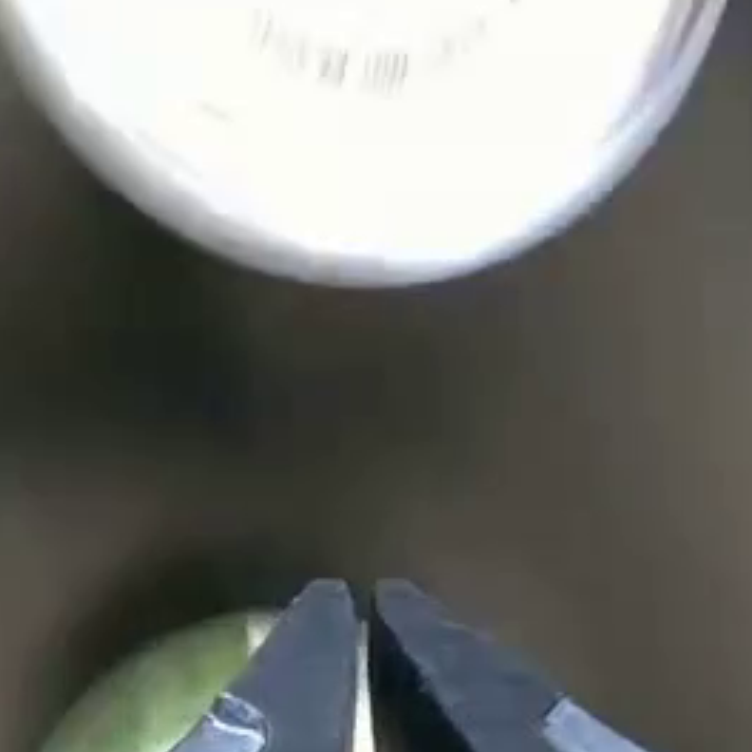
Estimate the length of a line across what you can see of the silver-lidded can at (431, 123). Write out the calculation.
Real size ≈ 9.5 cm
Edges: (58, 123), (665, 123)
Size in pixels = 665 - 58 = 607 px
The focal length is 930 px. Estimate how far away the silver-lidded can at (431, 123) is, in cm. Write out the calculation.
Depth = focal length × real size / size in pixels = 930 × 9.5 / 607 = 14.6 cm
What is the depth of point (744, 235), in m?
0.16
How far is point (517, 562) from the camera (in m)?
0.16
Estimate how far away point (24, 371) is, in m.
0.14
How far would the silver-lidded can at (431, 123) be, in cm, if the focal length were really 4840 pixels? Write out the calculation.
Depth = focal length × real size / size in pixels = 4840 × 9.5 / 607 = 75.7 cm
